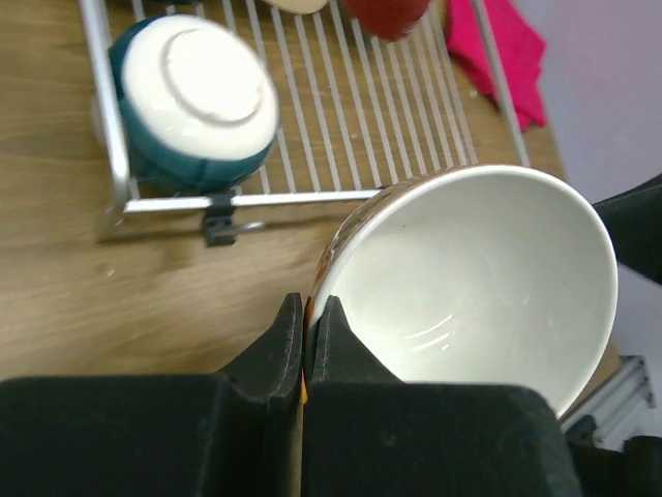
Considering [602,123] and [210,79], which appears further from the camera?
[602,123]

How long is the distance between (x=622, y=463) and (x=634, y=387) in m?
0.31

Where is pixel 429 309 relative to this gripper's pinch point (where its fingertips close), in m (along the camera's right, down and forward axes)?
(0.051, 0.007, 0.040)

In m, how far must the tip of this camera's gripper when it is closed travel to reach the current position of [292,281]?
0.21

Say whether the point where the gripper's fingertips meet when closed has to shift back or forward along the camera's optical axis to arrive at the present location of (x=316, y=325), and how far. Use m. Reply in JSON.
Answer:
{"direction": "back", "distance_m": 0.036}

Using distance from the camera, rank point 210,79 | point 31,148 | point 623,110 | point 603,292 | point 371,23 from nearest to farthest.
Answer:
point 603,292, point 210,79, point 31,148, point 371,23, point 623,110

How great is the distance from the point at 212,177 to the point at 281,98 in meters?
0.18

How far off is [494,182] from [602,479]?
0.52 m

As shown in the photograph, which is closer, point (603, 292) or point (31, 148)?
point (603, 292)

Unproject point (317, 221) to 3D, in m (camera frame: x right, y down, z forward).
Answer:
(-0.016, -0.031, 0.387)

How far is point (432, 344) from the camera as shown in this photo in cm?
18.8

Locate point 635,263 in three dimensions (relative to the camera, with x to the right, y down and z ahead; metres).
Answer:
(0.168, 0.006, 0.222)

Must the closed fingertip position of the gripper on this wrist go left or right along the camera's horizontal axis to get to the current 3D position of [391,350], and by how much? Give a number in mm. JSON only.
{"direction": "right", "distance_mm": 33}

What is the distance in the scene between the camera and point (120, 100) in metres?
0.21

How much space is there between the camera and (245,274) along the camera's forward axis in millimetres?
334

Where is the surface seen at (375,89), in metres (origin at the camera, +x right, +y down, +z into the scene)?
(0.050, -0.192, 0.474)

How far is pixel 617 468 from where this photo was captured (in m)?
0.47

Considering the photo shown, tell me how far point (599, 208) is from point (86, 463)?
0.24 meters

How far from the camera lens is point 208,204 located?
25.4 centimetres

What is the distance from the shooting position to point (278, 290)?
0.35 m

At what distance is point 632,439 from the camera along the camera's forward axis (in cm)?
47.0

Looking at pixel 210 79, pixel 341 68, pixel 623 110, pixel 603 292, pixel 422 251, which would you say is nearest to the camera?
pixel 603 292

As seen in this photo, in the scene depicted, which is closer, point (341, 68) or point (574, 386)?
point (574, 386)

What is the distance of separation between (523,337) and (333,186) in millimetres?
268

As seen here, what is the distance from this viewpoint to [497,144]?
607mm

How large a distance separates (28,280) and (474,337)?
0.866 feet

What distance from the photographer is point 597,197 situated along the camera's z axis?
715 mm
